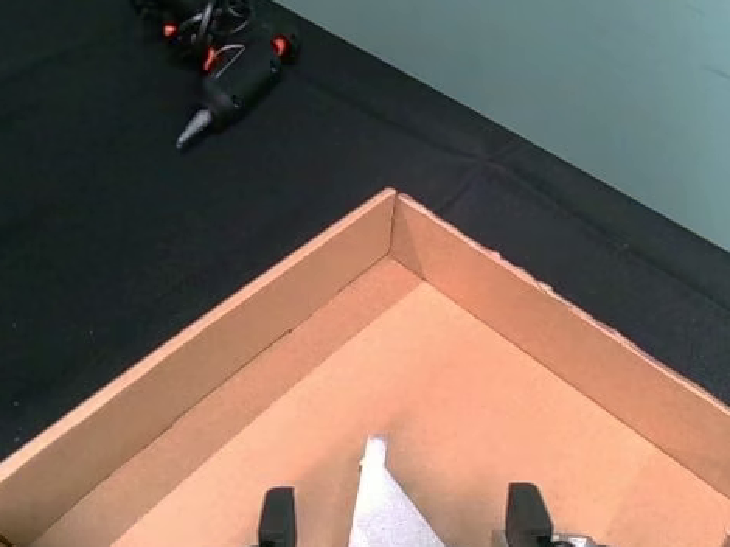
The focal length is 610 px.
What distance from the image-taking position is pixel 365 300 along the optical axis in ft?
0.92

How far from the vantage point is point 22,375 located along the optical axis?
24.8 centimetres

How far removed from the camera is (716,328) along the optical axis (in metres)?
0.29

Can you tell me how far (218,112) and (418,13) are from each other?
0.46 m

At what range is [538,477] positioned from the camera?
0.760ft

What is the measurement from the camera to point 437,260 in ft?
0.91

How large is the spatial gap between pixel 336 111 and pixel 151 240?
142mm

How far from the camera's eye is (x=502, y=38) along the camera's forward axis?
0.66 meters

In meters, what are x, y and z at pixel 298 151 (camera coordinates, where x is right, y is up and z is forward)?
(-0.037, 0.069, 0.349)

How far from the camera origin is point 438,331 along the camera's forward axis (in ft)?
0.90

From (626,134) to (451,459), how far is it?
0.49m

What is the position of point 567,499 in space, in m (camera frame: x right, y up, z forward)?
(0.076, -0.085, 0.227)

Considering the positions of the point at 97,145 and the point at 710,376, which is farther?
the point at 97,145

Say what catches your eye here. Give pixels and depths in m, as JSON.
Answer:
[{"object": "silver angle iron", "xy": [398, 543], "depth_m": 0.178}, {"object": "box floor", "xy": [482, 386], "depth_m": 0.256}]

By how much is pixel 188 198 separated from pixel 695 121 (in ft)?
1.55

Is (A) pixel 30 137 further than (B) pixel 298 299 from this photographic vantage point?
Yes

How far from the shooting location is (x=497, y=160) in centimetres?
35.2
